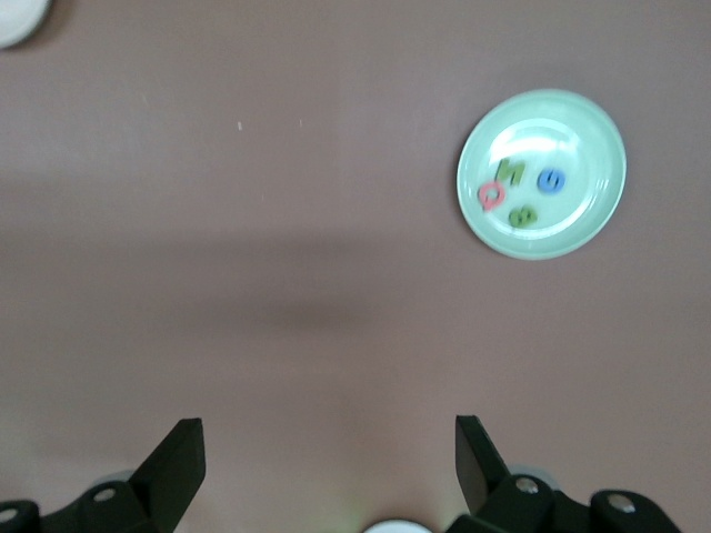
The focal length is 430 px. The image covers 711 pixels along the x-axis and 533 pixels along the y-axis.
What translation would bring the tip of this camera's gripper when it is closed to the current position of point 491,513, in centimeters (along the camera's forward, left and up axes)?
(-7.0, -4.0, 0.6)

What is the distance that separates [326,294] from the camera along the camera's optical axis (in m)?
0.603

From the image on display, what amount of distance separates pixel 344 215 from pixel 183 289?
0.855 feet

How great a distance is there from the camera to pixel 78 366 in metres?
0.671

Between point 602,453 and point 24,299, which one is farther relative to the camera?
point 24,299

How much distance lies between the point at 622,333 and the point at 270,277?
19.12 inches

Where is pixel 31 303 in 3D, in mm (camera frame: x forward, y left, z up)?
(655, 502, -55)

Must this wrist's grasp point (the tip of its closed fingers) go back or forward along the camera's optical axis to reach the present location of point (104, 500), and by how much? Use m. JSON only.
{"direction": "back", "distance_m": 0.063}

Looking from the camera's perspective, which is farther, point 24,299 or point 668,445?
point 24,299

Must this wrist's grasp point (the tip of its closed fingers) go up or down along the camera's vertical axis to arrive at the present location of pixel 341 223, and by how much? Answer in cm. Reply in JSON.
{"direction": "up", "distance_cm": 12.0}

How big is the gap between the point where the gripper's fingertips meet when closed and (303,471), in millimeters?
572

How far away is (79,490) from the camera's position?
2.367 feet

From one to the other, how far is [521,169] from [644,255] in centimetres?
19.7

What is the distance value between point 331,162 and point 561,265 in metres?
0.331

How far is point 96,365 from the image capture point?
2.187ft

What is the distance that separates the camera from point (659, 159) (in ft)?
1.714

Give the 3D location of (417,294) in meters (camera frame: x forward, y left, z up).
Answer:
(0.590, -0.081, -0.036)

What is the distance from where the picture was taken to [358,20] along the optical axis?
524mm

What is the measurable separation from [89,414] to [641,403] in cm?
83.4

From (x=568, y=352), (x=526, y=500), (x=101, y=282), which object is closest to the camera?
(x=526, y=500)

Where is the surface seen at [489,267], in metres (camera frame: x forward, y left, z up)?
(0.572, -0.175, 0.002)

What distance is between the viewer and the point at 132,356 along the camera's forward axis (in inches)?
25.85

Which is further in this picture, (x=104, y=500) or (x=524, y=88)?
(x=524, y=88)

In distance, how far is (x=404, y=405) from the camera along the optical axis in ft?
2.059

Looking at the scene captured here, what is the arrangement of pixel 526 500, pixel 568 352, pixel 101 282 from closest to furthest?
pixel 526 500 < pixel 568 352 < pixel 101 282

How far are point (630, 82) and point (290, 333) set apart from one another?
0.540m

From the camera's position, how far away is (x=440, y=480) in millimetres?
648
